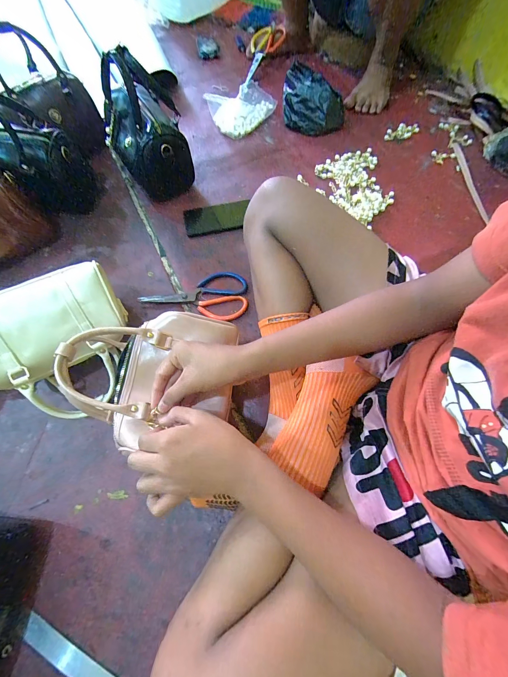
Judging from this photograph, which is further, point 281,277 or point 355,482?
point 281,277

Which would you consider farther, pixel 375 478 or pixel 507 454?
pixel 375 478

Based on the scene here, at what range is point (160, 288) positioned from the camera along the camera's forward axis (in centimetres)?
58.6

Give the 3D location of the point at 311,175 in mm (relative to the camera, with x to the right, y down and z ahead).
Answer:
(153, -435, 736)

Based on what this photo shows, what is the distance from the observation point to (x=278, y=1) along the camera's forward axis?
1161mm

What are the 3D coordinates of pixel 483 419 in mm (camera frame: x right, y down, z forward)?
(193, 68, 232)

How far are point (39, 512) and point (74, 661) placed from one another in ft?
0.667

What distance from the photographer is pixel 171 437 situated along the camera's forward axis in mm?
287

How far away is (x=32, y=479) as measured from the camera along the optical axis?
0.468 meters

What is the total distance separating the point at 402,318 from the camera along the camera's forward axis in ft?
1.122

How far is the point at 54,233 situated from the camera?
0.625 metres

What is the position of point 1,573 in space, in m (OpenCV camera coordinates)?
(-0.364, 0.339, 0.397)

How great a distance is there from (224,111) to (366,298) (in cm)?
76.6

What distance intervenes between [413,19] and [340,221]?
0.866m

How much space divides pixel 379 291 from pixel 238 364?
201mm

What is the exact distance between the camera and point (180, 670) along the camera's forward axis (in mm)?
247

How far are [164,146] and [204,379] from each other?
53.2 cm

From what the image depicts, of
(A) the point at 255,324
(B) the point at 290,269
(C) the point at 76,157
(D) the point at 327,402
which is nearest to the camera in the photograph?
(D) the point at 327,402

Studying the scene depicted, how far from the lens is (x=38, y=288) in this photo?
423mm

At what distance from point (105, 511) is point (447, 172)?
112.5 cm

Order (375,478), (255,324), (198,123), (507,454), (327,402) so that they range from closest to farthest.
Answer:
(507,454) < (375,478) < (327,402) < (255,324) < (198,123)

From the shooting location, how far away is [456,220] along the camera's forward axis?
2.223ft

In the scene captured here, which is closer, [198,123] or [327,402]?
[327,402]
